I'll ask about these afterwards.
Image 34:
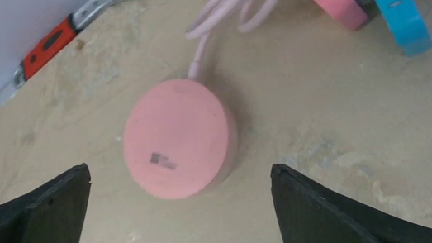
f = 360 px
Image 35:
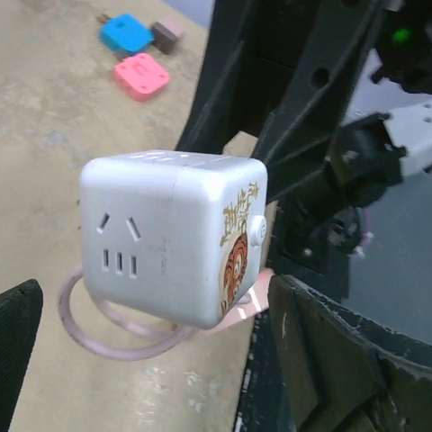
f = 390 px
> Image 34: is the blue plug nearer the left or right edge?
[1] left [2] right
2
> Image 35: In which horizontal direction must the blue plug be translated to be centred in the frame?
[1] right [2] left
1
